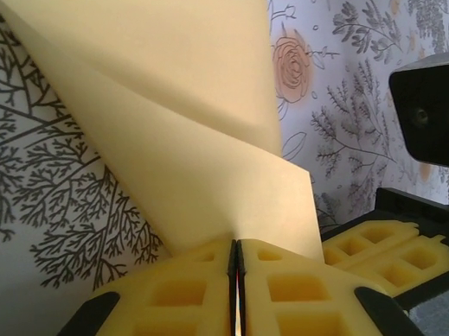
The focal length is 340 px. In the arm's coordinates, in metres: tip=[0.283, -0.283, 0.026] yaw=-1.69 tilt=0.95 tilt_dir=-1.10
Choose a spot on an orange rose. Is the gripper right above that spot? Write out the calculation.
Orange rose: pixel (291, 57)
Where the gripper would land: (206, 245)
Error right in the image ≈ 0.046 m
Error up in the image ≈ 0.064 m
Image right, in the arm's axes = (cos(yaw), sin(yaw)) = (cos(-1.69), sin(-1.69)) = (-0.119, -0.993)
Image up, in the arm's axes = (-sin(yaw), cos(yaw)) = (0.993, -0.119)
Move = error right * image right + error up * image up = 0.046 * (-0.119, -0.993) + 0.064 * (0.993, -0.119) = (0.058, -0.053) m
Target = tip + move = (0.283, -0.283) + (0.058, -0.053) = (0.341, -0.336) m
Distance to move = sqrt(0.058^2 + (-0.053)^2) = 0.079 m
Lined up (within 0.02 m)? 0.079 >= 0.02, so no
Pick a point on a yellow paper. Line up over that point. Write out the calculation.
Yellow paper: pixel (157, 65)
Where the gripper would land: (206, 245)
Error right in the image ≈ -0.022 m
Error up in the image ≈ 0.051 m
Image right, in the arm's axes = (cos(yaw), sin(yaw)) = (cos(-1.69), sin(-1.69)) = (-0.119, -0.993)
Image up, in the arm's axes = (-sin(yaw), cos(yaw)) = (0.993, -0.119)
Move = error right * image right + error up * image up = -0.022 * (-0.119, -0.993) + 0.051 * (0.993, -0.119) = (0.053, 0.016) m
Target = tip + move = (0.283, -0.283) + (0.053, 0.016) = (0.336, -0.267) m
Distance to move = sqrt(0.053^2 + 0.016^2) = 0.055 m
Lined up before the move (within 0.02 m)? 0.055 >= 0.02, so no
